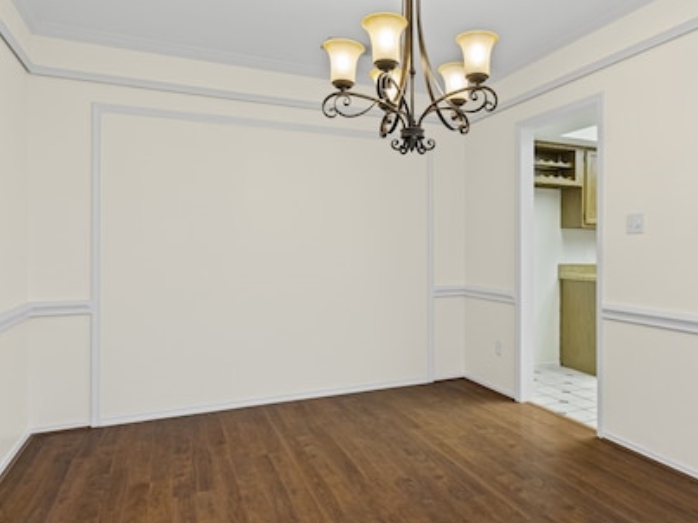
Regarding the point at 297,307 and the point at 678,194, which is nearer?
the point at 678,194

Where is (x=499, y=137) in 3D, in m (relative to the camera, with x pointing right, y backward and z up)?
(1.26, -4.18, 1.03)

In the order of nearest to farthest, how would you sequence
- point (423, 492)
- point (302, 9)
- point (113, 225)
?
1. point (423, 492)
2. point (302, 9)
3. point (113, 225)

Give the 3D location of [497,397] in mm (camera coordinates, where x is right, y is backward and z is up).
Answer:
(1216, -4107, -1101)

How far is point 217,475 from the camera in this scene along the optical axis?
9.63ft

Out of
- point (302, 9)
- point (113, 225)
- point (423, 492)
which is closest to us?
point (423, 492)

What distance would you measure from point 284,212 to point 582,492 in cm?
284

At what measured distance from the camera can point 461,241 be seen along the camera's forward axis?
472 centimetres

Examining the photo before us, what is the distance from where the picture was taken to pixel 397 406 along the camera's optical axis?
3.97 m

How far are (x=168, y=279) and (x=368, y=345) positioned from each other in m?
1.62

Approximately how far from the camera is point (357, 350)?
4418 millimetres

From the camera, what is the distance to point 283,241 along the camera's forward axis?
4197 millimetres

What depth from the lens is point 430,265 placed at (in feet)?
15.1

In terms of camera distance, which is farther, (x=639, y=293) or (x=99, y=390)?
(x=99, y=390)

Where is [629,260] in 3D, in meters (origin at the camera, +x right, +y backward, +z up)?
(1.68, -2.91, 0.00)

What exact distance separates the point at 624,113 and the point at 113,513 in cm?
339

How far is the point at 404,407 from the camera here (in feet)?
12.9

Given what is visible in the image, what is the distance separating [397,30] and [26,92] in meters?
2.74

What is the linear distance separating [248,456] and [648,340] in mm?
2405

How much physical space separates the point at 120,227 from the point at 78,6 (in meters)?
1.37

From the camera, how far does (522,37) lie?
10.9 feet

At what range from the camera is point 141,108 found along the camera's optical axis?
3858 mm

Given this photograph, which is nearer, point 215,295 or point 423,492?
point 423,492
